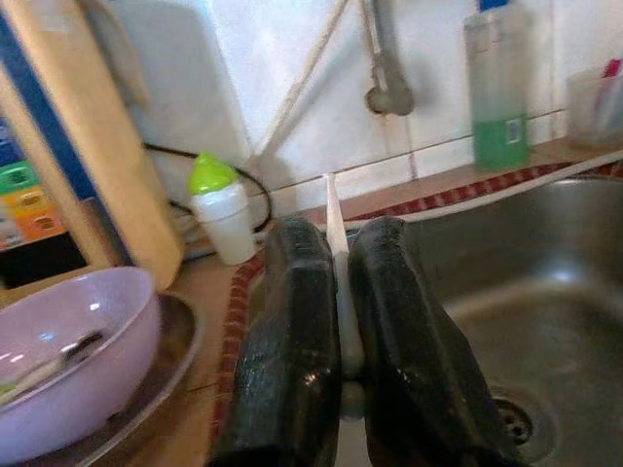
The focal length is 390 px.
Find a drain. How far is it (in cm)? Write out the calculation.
Pixel: (518, 423)
Edge pixels: (509, 401), (525, 442)
Size in the image = sqrt((525 - 509)**2 + (442 - 401)**2) = 44 px
Physical size ~ 3.7 cm
Distance from the camera = focal length * physical size / size in the image = 390 * 3.7 / 44 = 32.8 cm
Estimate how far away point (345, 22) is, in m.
0.422
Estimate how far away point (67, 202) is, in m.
0.293
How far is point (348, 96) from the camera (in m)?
0.455
